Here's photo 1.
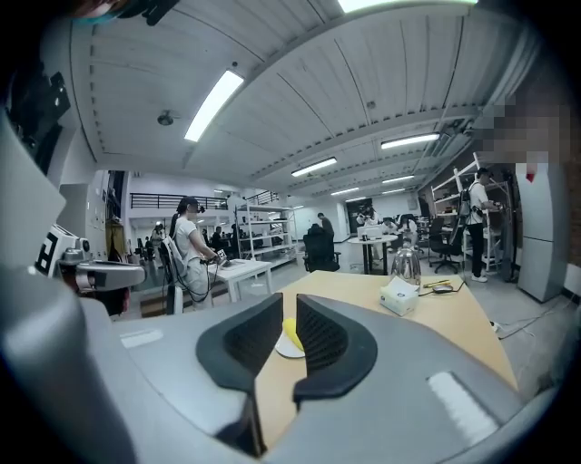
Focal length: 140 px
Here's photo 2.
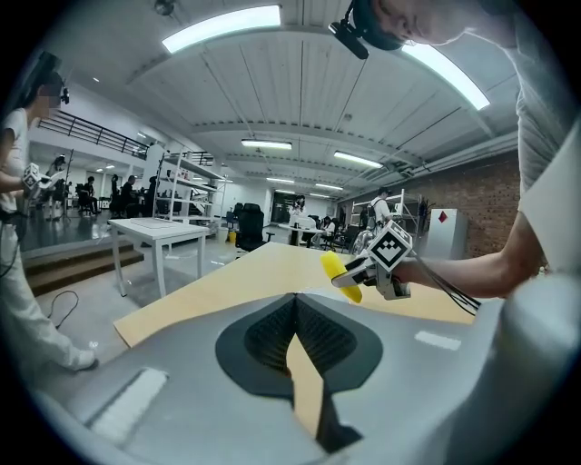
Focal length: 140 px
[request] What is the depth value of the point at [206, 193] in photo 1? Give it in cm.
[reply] The point at [206, 193] in photo 1 sits about 730 centimetres away.
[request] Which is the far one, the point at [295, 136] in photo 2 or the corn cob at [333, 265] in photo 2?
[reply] The point at [295, 136] in photo 2, I'd say.
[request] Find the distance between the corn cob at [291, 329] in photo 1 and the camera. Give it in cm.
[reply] Its depth is about 40 centimetres.
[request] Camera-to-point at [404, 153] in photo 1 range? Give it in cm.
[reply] Somewhere near 291 centimetres.
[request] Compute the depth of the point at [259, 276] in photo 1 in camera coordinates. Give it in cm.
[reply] The point at [259, 276] in photo 1 sits about 337 centimetres away.
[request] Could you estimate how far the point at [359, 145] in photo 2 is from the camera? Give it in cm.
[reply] 241 centimetres.
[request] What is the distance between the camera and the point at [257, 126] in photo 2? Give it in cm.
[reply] Somewhere near 241 centimetres.
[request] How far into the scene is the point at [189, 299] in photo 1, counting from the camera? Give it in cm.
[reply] Somewhere near 188 centimetres.
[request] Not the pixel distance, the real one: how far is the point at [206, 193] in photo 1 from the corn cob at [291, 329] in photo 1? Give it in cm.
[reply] approx 891 centimetres
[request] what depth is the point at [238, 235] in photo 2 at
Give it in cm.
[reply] Roughly 203 centimetres.
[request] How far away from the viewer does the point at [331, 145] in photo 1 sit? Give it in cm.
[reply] Somewhere near 243 centimetres.
